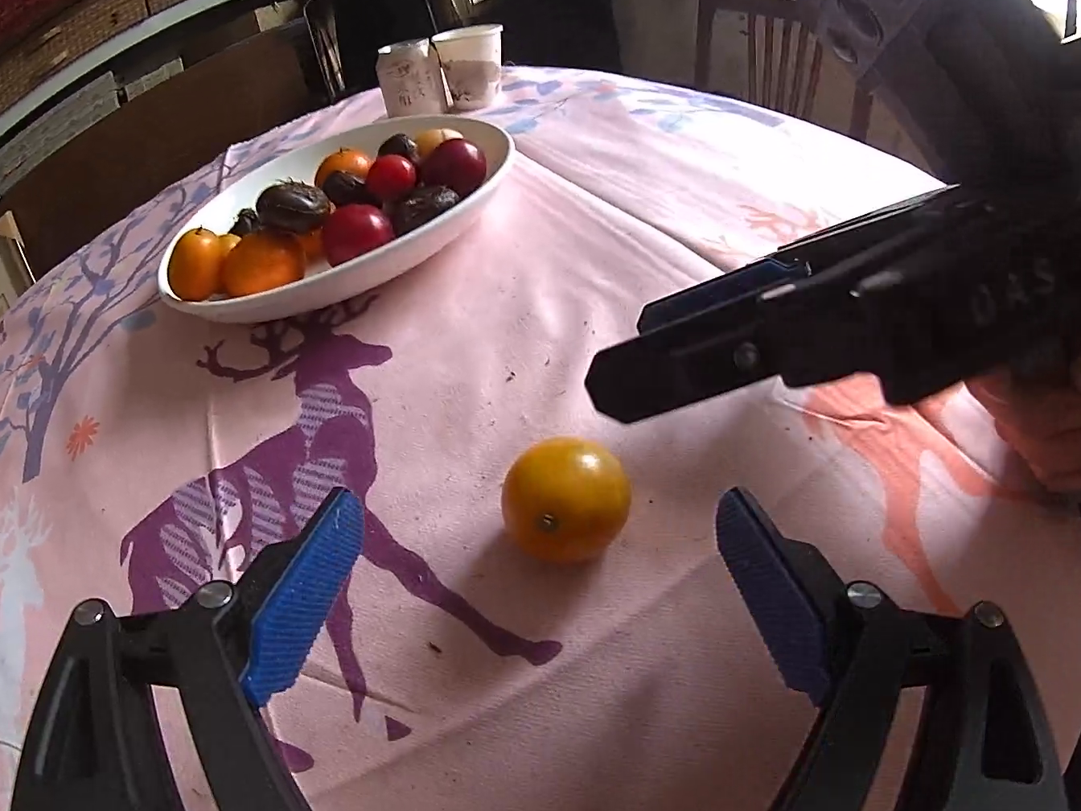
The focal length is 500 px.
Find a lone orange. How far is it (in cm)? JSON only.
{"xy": [566, 500], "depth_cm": 12.3}
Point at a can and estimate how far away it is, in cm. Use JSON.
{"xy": [407, 75], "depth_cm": 41.7}
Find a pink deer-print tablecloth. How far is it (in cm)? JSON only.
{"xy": [626, 220], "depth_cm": 27.4}
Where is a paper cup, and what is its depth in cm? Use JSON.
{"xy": [470, 63], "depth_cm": 43.0}
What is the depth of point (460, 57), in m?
0.425
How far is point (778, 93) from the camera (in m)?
0.753
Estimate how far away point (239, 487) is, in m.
0.174
